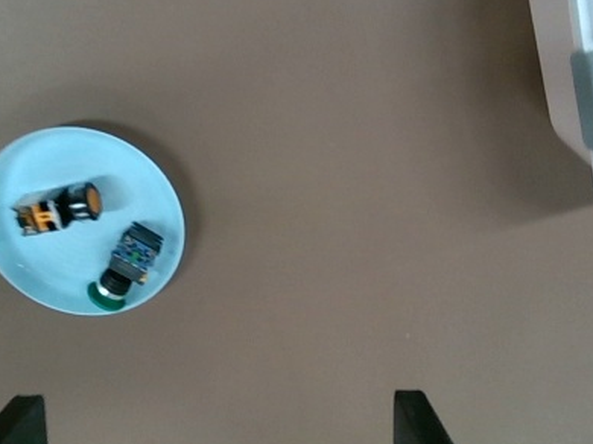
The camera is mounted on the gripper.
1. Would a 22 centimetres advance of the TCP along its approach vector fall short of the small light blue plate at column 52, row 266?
Yes
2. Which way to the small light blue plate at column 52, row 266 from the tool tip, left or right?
left
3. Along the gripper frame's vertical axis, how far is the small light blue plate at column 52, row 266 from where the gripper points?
Down by 5.3 centimetres
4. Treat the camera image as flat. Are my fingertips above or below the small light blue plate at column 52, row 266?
Below
